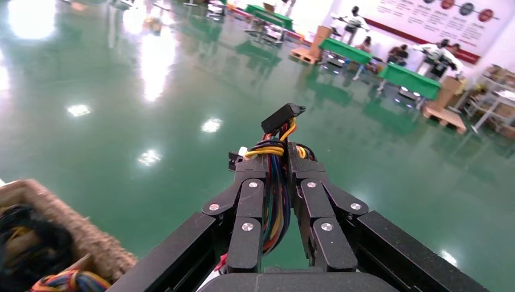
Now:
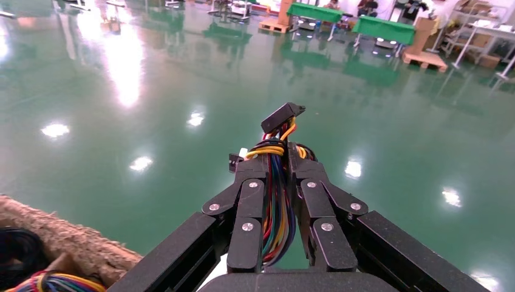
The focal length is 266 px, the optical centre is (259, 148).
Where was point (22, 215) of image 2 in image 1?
[64, 214]
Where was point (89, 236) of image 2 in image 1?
[111, 244]
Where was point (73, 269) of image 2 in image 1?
[92, 268]
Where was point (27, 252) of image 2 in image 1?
[60, 245]
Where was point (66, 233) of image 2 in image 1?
[94, 238]
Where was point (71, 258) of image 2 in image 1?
[93, 259]
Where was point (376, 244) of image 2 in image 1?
on the gripper
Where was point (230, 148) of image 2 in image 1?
hidden
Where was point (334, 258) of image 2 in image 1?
on the gripper
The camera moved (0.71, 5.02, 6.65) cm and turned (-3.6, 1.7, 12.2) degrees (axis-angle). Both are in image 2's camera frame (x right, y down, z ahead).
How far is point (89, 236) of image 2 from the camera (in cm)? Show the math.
Same point in image 1: (111, 244)
Lens distortion: small
Without the rotation = (111, 244) rotated by (3.6, -1.7, -12.2) degrees = (126, 256)
Shift in x = 126 - 89 = 37 px
Pixels from centre = 126 - 259 = -133 px
Depth = (focal length × move right - pixels from centre × move ahead) / shift = (266 × 0.71 - (-133) × 6.65) / 37 = (188.86 - (-884.45)) / 37 = 1073.31 / 37 = 29.0 cm
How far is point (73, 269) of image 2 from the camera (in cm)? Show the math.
Same point in image 1: (92, 268)
Lens distortion: small
Without the rotation = (92, 268) rotated by (3.6, -1.7, -12.2) degrees = (113, 283)
Shift in x = 113 - 73 = 40 px
Pixels from centre = 113 - 259 = -146 px
Depth = (focal length × move right - pixels from centre × move ahead) / shift = (266 × 0.71 - (-146) × 6.65) / 40 = (188.86 - (-970.9)) / 40 = 1159.76 / 40 = 29.0 cm
